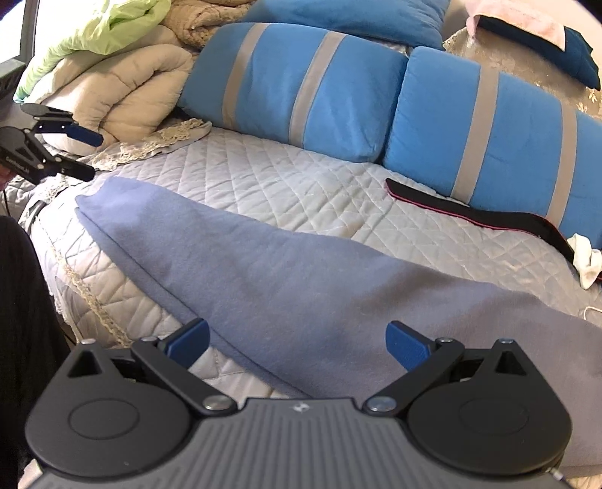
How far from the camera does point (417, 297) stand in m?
0.231

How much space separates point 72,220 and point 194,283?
288 mm

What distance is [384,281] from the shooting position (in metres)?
0.236

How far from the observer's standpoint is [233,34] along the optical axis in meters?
0.582

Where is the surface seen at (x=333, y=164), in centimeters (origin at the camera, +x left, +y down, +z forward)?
(-7.0, -18.1, 53.3)

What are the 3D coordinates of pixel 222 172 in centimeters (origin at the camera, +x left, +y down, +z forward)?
(14.0, -15.4, 48.5)

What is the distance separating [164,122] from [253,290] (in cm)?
71.6

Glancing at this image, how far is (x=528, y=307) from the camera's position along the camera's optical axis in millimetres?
221

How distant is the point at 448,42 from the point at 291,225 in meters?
0.628

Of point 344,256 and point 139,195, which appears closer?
point 344,256

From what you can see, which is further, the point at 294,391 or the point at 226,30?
the point at 226,30

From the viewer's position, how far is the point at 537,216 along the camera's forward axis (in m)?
0.393

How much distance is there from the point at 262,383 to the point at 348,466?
6.50 inches

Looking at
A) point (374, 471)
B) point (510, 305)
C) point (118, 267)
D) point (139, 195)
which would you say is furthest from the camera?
point (139, 195)

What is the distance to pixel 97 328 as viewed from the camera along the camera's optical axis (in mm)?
222

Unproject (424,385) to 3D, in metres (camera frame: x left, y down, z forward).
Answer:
(-0.033, 0.034, 0.062)

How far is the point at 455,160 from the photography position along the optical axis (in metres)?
0.476

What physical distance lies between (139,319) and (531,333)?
38.2 centimetres

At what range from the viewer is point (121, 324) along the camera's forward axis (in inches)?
8.60

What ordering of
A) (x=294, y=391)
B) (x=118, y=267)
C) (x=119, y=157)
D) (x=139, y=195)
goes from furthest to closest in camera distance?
(x=119, y=157) → (x=139, y=195) → (x=118, y=267) → (x=294, y=391)

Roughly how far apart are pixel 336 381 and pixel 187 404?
0.139m

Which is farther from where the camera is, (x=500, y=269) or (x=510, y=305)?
(x=500, y=269)

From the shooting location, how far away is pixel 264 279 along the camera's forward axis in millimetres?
235
